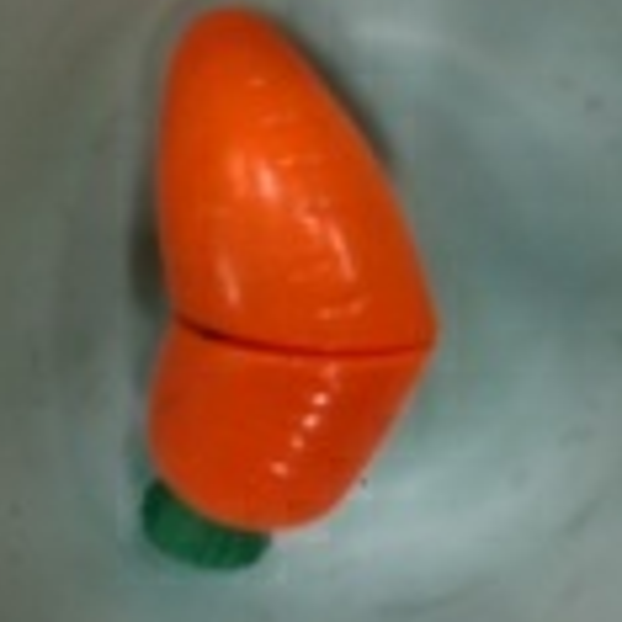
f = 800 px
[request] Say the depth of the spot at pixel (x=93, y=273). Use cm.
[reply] 12.3
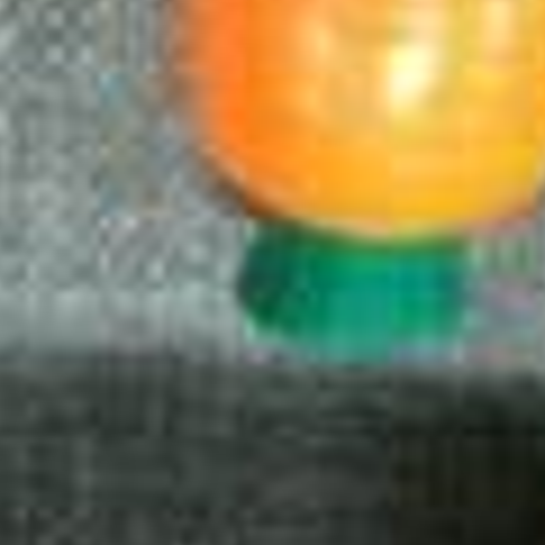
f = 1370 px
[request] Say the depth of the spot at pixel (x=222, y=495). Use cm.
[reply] 15.0
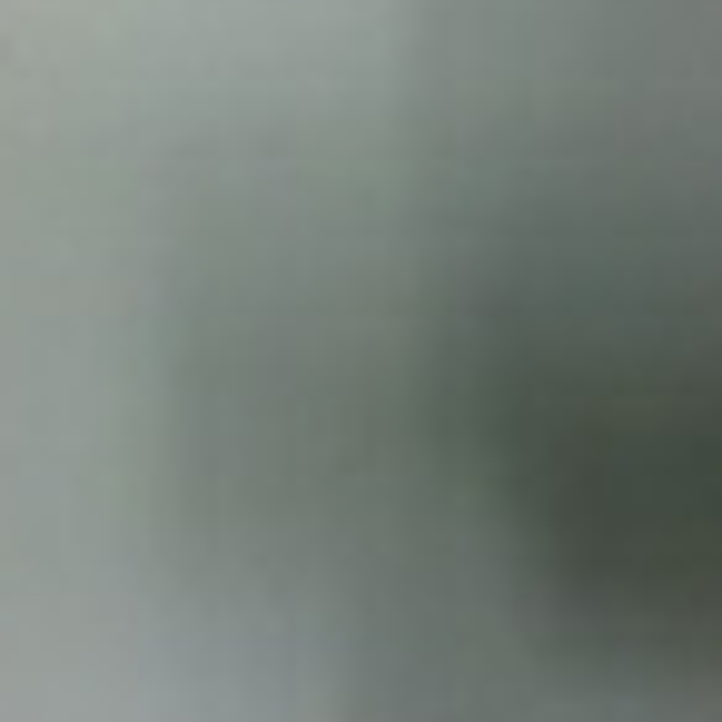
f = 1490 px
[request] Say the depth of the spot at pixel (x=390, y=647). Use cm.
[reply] 20.7
